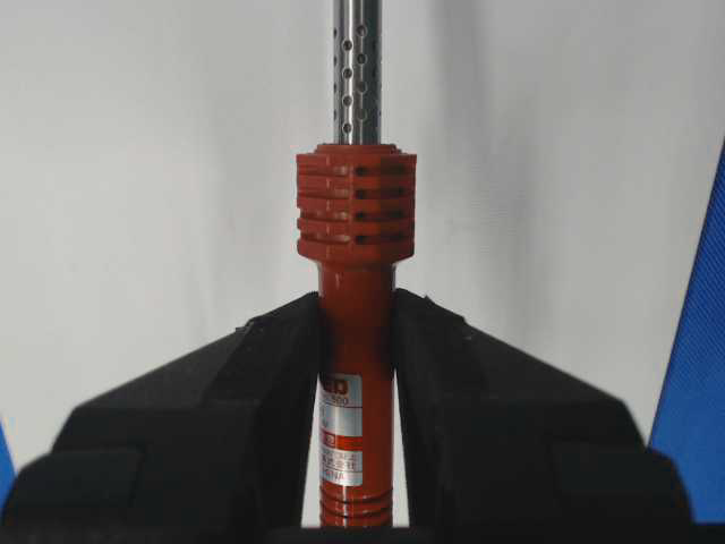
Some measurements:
i need the depth for the thin perforated silver shaft @ (356,68) Answer: 14.8 centimeters
What's the range from the camera to the point at (236,247)? Answer: 21.8 centimeters
What is the range offset of the point at (535,261) behind the point at (340,256)? Answer: 8.7 centimeters
For this image, determine the depth of the point at (407,312). Answer: 13.9 centimeters
depth from camera for the point at (58,275) Answer: 21.5 centimeters
Report the depth value at the point at (586,482). Answer: 7.5 centimeters
From the camera's point of view, is the point at (177,340) more than 10 centimeters away? Write 1 for yes and 0 for no. Answer: 1
What is the direct line distance between the thin perforated silver shaft @ (356,68) and the point at (340,256)? Answer: 3.8 centimeters
